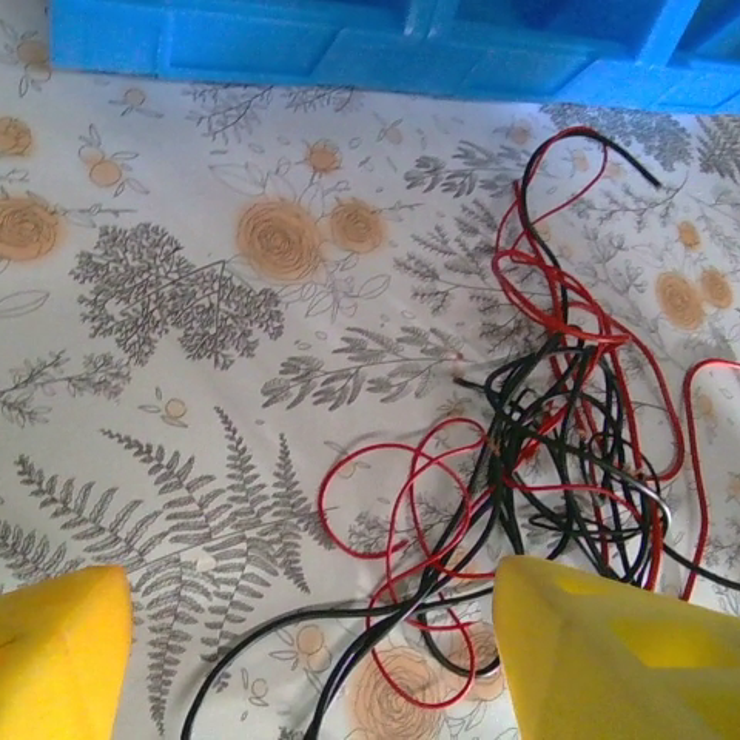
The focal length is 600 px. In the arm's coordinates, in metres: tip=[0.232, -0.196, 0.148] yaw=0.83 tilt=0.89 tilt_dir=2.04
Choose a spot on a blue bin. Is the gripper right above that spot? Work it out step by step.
Blue bin: pixel (651, 54)
Going straight down, the gripper lands at: (161, 594)
Offset right in the picture: about 0.227 m
Offset up in the picture: about 0.267 m
Picture right, in the arm's axes = (cos(yaw), sin(yaw)) = (cos(0.83), sin(0.83)) = (0.675, 0.738)
Picture up, in the arm's axes = (-sin(yaw), cos(yaw)) = (-0.738, 0.675)
Move = offset right * picture right + offset up * picture up = 0.227 * (0.675, 0.738) + 0.267 * (-0.738, 0.675) = (-0.044, 0.348) m
Target = tip + move = (0.232, -0.196) + (-0.044, 0.348) = (0.188, 0.152) m
Distance to move = sqrt((-0.044)^2 + 0.348^2) = 0.351 m
Lined up (within 0.02 m)? 0.351 >= 0.02, so no
